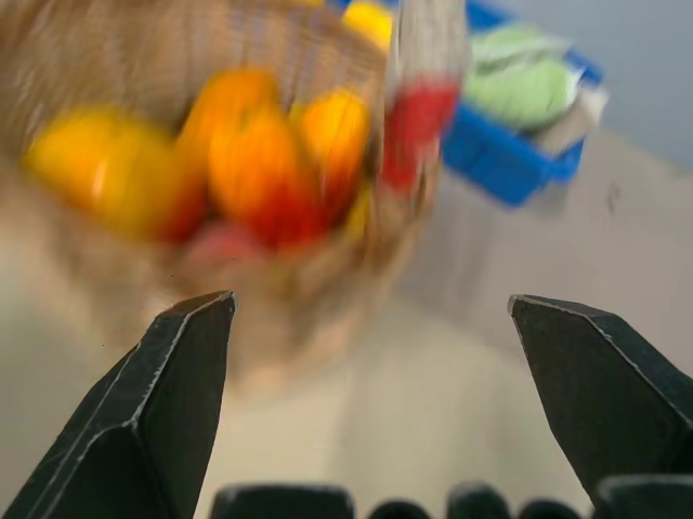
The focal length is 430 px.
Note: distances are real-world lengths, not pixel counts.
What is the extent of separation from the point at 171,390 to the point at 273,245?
136 mm

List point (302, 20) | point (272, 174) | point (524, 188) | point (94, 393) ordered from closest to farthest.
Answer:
point (94, 393) < point (272, 174) < point (302, 20) < point (524, 188)

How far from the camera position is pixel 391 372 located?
9.60 inches

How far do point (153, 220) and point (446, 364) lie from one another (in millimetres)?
180

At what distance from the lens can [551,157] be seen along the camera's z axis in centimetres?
33.8

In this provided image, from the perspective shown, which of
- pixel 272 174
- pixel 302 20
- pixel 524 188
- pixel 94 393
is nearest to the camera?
pixel 94 393

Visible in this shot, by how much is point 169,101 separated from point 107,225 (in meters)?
0.142

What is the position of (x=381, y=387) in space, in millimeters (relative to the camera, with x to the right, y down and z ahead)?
(22, 71, 237)

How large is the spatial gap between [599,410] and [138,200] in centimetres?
17.3

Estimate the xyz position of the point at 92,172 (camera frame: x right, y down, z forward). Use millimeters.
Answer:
(-101, -35, 171)

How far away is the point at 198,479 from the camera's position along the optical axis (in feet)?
0.240

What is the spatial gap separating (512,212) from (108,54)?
319mm

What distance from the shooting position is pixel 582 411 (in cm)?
7.6

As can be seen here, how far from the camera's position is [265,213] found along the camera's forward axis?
0.195 m

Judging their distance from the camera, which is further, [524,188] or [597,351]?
[524,188]

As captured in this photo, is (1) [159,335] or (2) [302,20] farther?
(2) [302,20]

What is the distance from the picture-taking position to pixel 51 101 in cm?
22.2

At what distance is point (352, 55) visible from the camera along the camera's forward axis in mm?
269

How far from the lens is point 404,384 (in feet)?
0.795

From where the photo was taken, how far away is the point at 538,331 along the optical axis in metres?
0.092

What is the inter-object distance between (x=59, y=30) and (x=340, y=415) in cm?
24.3

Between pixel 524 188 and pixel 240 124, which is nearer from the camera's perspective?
pixel 240 124

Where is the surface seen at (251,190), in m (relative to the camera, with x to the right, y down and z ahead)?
(-0.041, -0.031, 0.192)
